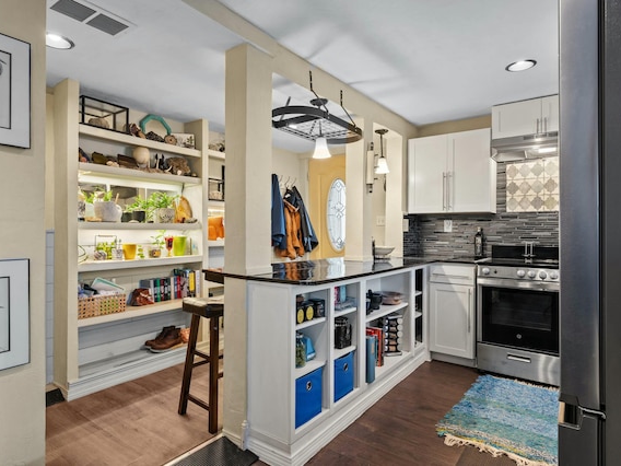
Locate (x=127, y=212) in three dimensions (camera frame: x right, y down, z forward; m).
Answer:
(-1.61, -0.18, 3.36)

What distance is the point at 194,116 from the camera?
3.74 metres

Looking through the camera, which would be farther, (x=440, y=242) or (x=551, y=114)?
(x=440, y=242)

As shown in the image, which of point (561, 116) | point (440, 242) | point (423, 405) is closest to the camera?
point (561, 116)

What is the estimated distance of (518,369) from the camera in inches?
125

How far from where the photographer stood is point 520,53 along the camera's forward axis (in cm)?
258

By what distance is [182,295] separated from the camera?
373cm

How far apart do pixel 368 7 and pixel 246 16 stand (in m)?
0.66

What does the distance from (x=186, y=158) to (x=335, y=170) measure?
6.98 ft

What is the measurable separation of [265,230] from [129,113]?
2.06 m

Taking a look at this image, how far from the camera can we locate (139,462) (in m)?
2.03

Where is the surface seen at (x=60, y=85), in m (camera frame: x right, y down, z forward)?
(-1.85, -1.09, 2.83)

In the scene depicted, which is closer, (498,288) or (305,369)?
(305,369)

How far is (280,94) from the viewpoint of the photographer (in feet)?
10.1

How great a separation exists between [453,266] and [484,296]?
369 mm

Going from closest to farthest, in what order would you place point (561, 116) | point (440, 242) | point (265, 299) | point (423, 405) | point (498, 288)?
1. point (561, 116)
2. point (265, 299)
3. point (423, 405)
4. point (498, 288)
5. point (440, 242)

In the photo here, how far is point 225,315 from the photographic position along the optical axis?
2.29 metres

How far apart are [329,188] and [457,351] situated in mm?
2721

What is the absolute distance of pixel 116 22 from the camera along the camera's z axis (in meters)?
2.01

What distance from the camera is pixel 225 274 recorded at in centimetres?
227

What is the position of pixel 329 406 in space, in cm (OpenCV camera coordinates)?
(11, 103, 229)

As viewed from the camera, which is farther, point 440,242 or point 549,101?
point 440,242

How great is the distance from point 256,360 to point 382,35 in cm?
204
